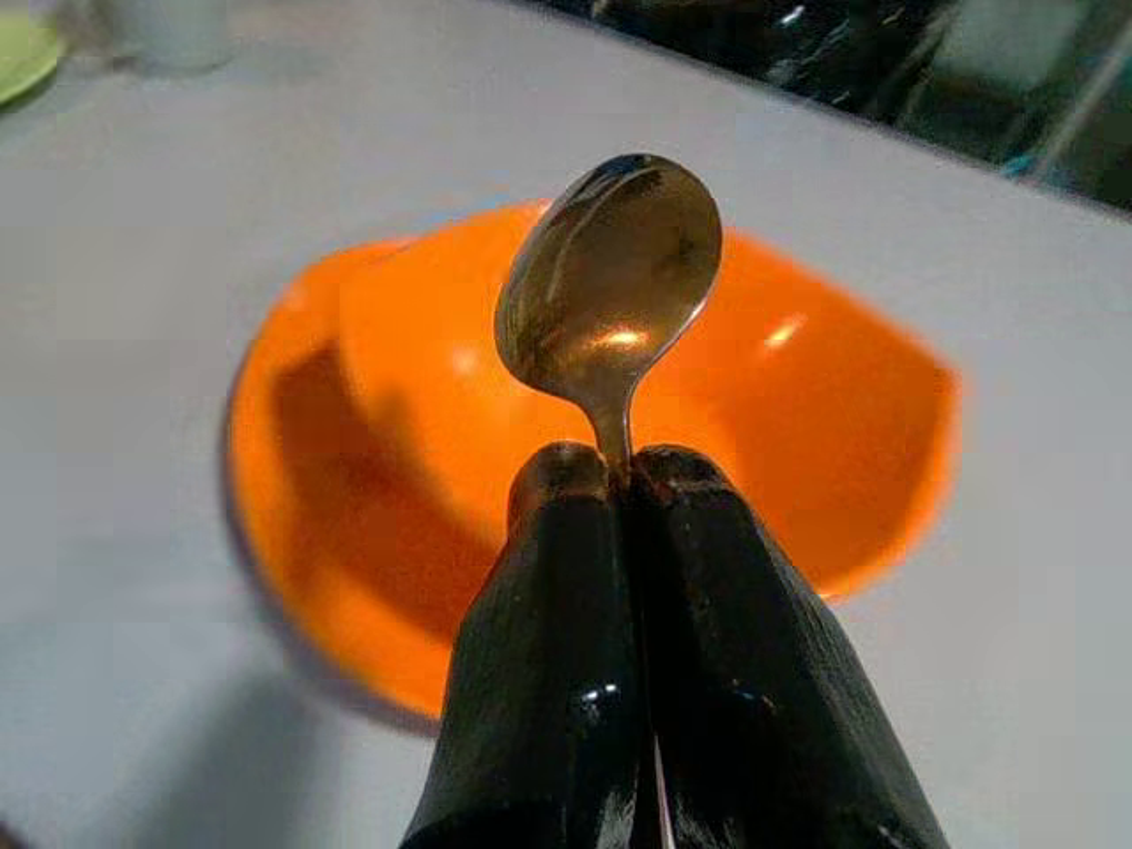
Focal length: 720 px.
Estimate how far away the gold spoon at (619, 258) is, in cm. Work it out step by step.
Real size: about 4.5 cm
Opposite edges: (558, 397), (663, 159)
Apparent size = sqrt((663 - 558)^2 + (397 - 159)^2) = 260 px
Distance from the camera = focal length * real size / apparent size = 720 * 4.5 / 260 = 12.5 cm
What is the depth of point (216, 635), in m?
0.188
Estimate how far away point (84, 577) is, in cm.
19.5
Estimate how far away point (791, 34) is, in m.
0.874
